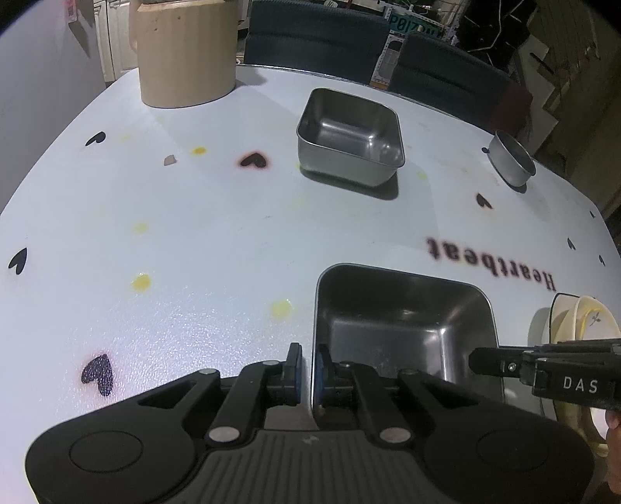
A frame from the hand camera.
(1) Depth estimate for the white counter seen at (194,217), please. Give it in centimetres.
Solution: 22.7 cm
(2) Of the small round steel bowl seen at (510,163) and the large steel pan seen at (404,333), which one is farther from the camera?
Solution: the small round steel bowl
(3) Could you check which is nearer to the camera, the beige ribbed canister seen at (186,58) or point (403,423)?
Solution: point (403,423)
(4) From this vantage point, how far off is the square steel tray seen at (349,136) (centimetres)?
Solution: 32.2 cm
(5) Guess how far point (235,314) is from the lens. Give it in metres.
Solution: 0.197 m
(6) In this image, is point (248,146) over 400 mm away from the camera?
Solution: no
